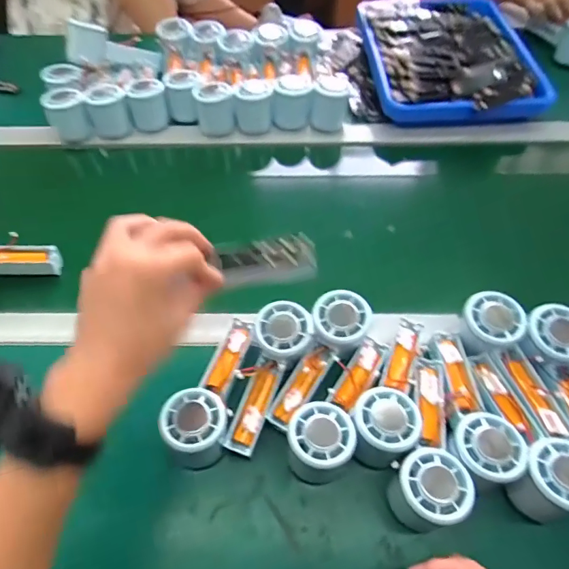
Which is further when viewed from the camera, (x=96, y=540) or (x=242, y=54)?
(x=242, y=54)

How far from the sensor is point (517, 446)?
0.363 meters

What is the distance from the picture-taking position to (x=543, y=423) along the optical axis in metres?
0.403

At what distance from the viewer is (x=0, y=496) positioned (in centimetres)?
24.6

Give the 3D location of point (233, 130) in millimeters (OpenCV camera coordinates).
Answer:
(-81, -243, 690)

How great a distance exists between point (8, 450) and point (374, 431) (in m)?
0.273

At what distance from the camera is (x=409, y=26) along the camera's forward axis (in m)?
0.763

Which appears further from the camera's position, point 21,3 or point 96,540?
point 21,3

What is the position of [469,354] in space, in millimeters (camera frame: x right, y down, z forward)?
(191, 73, 451)

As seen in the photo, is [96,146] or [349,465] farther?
[96,146]

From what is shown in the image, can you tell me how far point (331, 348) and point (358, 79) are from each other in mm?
528

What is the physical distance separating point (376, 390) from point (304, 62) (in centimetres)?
57.9

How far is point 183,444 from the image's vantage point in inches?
14.03

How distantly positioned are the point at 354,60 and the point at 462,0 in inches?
10.03

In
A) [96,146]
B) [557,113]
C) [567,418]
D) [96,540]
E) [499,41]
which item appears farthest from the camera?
[557,113]

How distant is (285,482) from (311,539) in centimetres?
5.2

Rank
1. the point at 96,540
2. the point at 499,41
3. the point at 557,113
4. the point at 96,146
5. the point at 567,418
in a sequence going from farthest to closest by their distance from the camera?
the point at 557,113 > the point at 499,41 > the point at 96,146 > the point at 567,418 > the point at 96,540

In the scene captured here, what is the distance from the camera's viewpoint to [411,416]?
0.377 m

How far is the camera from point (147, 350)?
290 mm

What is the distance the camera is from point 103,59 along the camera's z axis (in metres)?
0.701

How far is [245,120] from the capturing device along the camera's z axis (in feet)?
2.223

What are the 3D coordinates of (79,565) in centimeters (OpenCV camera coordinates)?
(-17.1, 23.5, 34.0)

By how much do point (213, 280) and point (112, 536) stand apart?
241 millimetres
